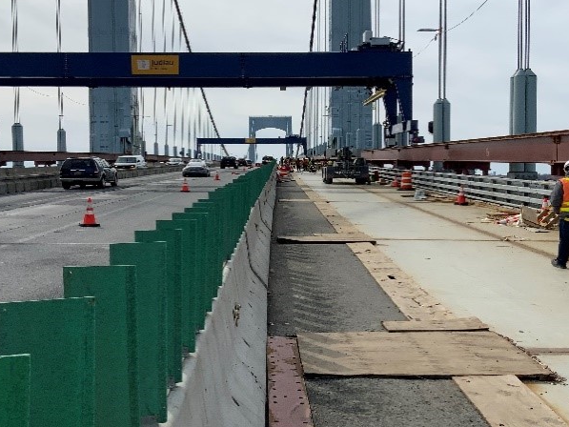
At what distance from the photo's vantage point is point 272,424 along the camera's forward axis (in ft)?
15.6

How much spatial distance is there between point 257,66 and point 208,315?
4302 centimetres

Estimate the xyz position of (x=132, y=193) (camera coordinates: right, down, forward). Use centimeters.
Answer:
(-676, -87, 3462)

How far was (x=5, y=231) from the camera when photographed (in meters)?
17.2

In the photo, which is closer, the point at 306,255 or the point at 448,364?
the point at 448,364

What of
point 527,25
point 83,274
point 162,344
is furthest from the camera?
point 527,25

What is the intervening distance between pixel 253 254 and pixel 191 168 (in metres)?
49.9

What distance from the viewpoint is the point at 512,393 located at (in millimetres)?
5238

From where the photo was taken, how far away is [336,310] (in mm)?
8441

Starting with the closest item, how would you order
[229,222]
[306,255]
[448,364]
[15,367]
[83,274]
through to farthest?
[15,367] → [83,274] → [448,364] → [229,222] → [306,255]

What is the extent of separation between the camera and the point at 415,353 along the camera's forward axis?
20.9 feet

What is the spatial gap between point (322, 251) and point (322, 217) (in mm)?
7796

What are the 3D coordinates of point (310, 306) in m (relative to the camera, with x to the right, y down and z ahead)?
(0.29, 1.04, 8.70)

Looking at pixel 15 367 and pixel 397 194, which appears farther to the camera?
pixel 397 194

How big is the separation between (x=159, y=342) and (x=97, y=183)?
3929 centimetres

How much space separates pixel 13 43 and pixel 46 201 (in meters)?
48.1

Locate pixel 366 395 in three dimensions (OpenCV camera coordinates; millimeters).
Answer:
(567, 1254, 5381)

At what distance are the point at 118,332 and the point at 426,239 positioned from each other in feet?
44.9

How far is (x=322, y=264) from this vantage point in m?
12.2

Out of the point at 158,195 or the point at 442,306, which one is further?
the point at 158,195

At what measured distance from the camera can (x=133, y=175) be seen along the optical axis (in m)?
62.1

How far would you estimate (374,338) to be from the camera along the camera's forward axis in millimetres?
6891

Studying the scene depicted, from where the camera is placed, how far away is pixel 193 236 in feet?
14.4
